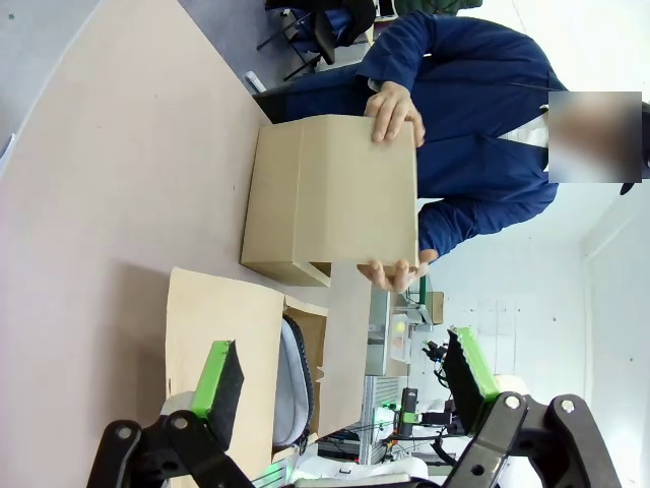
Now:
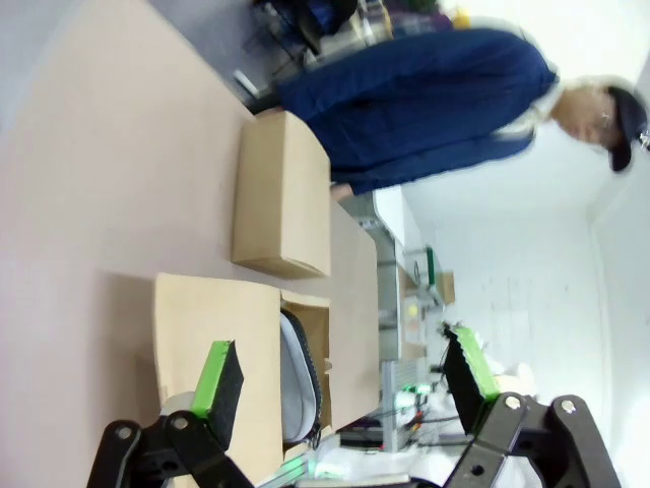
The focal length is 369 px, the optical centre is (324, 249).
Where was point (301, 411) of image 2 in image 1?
[292, 416]
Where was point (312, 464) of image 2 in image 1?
[290, 470]
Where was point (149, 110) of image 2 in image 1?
[175, 104]
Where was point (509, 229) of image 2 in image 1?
[502, 255]
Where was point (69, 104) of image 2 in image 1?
[98, 88]
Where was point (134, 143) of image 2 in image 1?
[157, 135]
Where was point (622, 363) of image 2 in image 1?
[602, 396]
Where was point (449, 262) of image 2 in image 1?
[440, 284]
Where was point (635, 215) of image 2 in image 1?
[628, 251]
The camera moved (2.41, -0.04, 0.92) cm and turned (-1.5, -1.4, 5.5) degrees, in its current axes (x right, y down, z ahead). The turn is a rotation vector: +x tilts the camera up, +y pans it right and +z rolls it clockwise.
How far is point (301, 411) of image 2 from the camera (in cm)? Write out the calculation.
Same point in image 1: (292, 416)
Lens distortion: too large to triangulate
Depth ≈ 50.4 cm
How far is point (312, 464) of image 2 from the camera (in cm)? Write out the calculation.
Same point in image 1: (290, 470)
Lens distortion: too large to triangulate
Depth ≈ 94.7 cm
